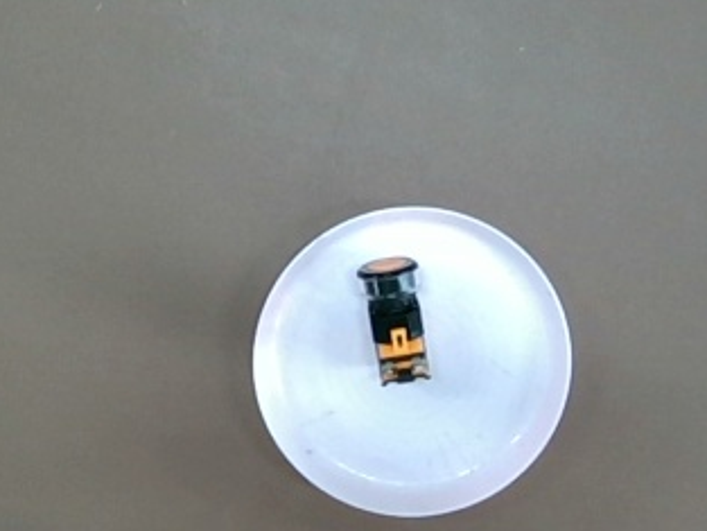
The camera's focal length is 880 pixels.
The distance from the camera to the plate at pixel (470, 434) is 53 cm.
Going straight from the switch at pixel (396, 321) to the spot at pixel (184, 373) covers 14 cm.
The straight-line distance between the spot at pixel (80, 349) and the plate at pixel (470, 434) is 25 cm.
